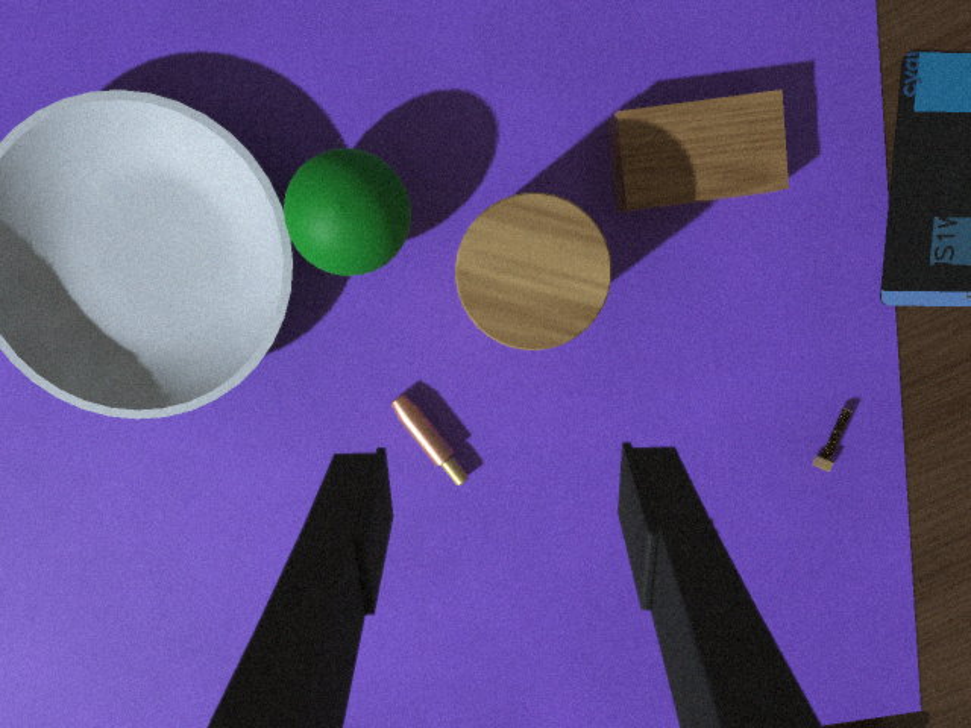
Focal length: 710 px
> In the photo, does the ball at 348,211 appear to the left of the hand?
yes
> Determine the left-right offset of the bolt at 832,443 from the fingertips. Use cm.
right 12.1 centimeters
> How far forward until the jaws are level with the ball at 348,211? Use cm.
about 12.6 centimeters
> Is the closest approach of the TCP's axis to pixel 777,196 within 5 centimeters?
no
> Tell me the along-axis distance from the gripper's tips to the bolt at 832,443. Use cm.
about 13.7 centimeters
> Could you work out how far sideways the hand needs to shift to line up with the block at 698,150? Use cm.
right 6.5 centimeters
